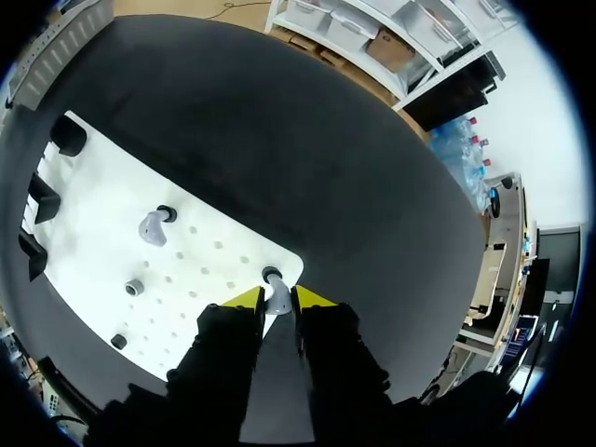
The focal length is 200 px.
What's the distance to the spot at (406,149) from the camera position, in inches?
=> 7.0 inches
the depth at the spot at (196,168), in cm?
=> 12.6 centimeters
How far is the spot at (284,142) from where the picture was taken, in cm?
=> 14.3 centimeters
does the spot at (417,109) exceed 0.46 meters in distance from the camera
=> Yep
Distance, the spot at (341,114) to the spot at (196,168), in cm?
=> 13.3 centimeters
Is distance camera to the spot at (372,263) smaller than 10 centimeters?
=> Nope
